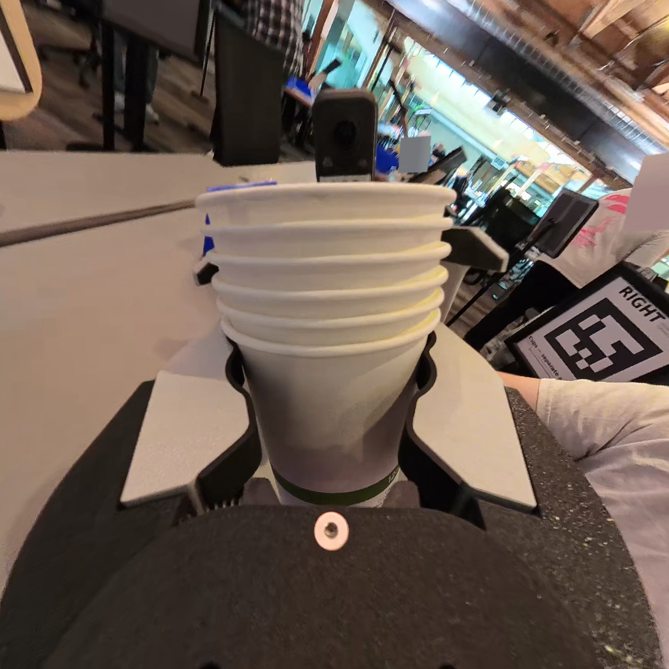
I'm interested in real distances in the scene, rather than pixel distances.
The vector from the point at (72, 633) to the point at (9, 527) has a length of 22.8 cm.
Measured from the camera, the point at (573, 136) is 489.4 cm away.
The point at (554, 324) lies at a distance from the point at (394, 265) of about 85.6 cm.
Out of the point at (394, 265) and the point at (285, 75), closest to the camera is the point at (394, 265).
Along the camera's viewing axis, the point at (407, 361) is 9.4 cm out.
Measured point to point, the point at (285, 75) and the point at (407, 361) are 307.9 cm apart.
